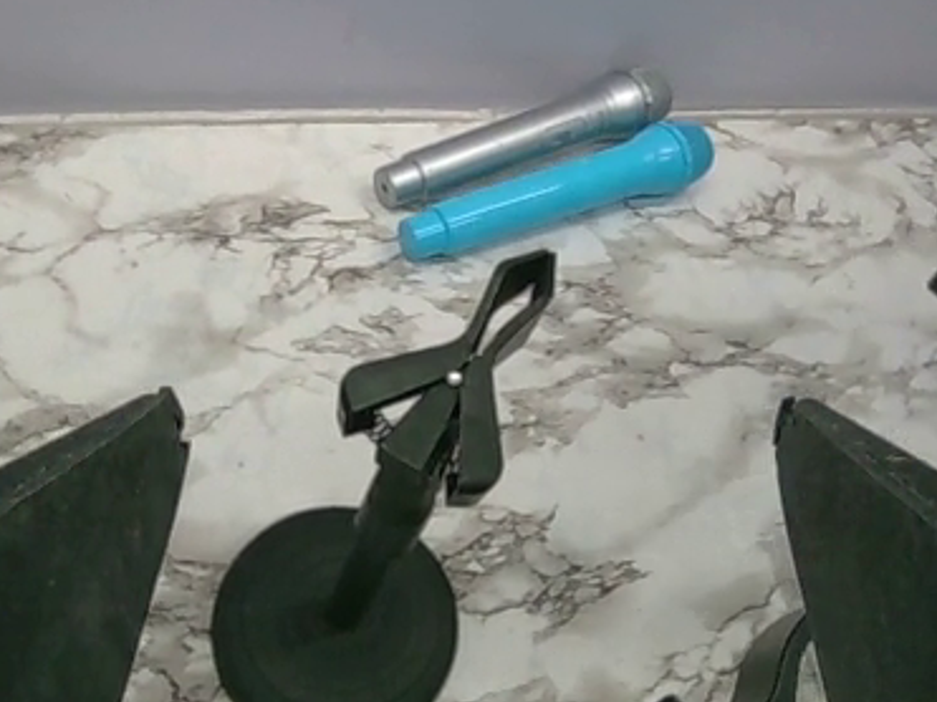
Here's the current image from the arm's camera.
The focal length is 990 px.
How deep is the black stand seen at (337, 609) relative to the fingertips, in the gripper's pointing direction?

About 89 millimetres.

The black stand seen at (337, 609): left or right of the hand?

Left.

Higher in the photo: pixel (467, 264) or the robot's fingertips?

Pixel (467, 264).

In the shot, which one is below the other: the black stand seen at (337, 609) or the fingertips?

The black stand seen at (337, 609).

